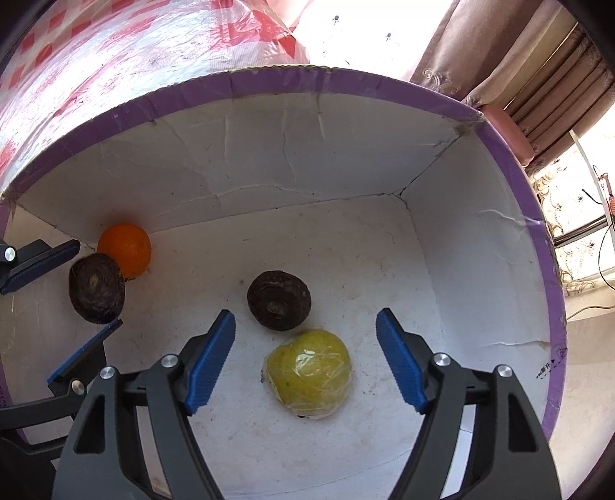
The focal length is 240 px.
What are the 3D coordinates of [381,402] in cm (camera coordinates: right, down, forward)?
(5.9, 11.7, 15.2)

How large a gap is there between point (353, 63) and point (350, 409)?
105.3 cm

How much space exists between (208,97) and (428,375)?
137 mm

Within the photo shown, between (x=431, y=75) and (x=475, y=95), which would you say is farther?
(x=431, y=75)

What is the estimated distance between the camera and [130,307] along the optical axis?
0.141m

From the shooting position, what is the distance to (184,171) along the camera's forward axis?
11.5cm

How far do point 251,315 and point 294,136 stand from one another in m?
0.118

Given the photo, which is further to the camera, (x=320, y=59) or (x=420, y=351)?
(x=320, y=59)

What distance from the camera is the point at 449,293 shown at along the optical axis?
0.168 m

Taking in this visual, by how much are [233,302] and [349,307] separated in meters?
0.084

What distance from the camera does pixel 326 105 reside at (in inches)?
3.89

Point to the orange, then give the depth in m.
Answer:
[125,250], 0.121 m

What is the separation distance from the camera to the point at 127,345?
13.2cm

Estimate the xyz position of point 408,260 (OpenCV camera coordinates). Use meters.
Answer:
(0.086, 0.006, 0.187)

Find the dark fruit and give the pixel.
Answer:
(96, 292)

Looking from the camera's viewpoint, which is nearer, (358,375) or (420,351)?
(420,351)

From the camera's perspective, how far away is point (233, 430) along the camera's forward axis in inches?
5.17

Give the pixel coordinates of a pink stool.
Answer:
(507, 127)

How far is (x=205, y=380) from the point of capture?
0.239 ft

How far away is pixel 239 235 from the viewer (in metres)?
0.171
